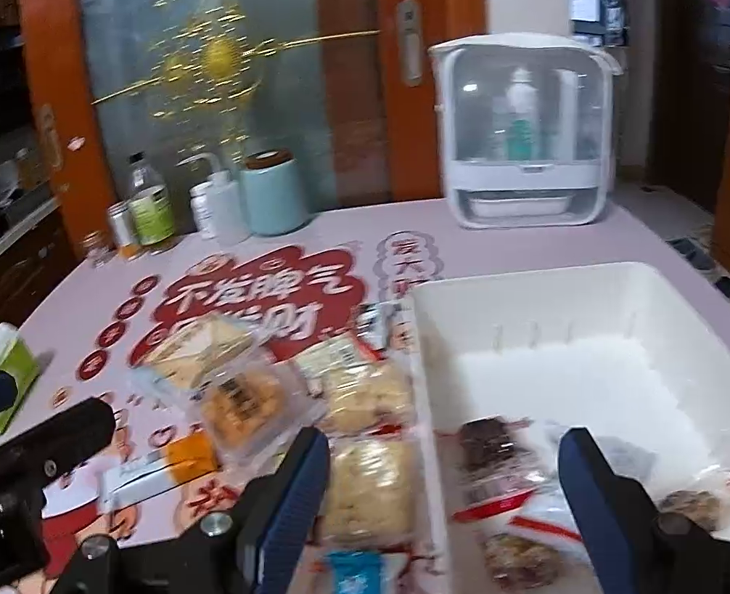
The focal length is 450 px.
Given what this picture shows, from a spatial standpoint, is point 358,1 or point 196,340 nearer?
point 196,340

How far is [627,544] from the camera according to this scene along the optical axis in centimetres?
6.1

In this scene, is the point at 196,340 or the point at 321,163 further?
the point at 321,163

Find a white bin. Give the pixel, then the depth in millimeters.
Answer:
(588, 277), 388 millimeters

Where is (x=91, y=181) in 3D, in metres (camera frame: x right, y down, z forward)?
(-0.615, -0.254, 0.823)

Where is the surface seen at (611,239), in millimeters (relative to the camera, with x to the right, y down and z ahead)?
(377, -94, 607)

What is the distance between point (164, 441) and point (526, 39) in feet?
2.264

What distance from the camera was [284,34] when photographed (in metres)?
0.710

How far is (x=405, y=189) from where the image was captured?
2.775ft

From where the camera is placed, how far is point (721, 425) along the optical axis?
25.6 cm

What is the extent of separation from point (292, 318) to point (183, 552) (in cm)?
48.4

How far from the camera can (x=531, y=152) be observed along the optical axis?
0.616 metres

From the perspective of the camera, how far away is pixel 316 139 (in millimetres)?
825

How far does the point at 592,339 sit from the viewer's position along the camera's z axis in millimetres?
417

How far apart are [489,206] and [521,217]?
5.6cm

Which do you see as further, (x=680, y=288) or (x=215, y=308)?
(x=215, y=308)

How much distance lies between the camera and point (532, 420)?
351 mm

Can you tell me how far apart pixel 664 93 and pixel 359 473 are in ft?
11.314
